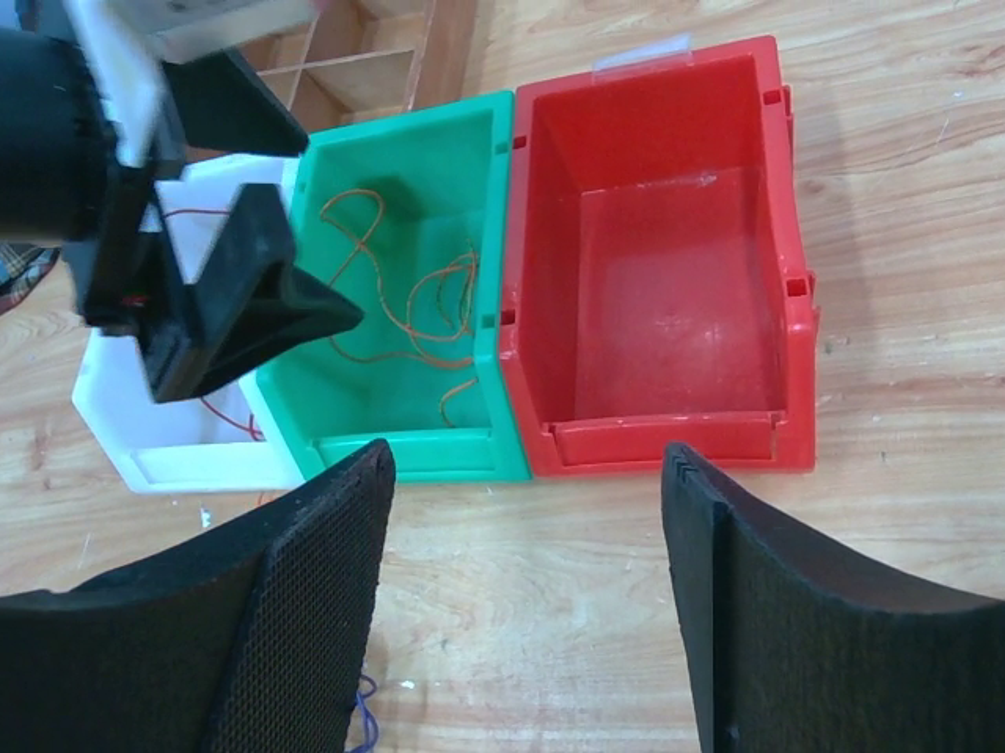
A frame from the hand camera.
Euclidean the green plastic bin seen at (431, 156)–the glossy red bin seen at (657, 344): 0.156 m
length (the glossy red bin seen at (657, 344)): 0.175 m
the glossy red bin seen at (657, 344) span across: 0.120 m
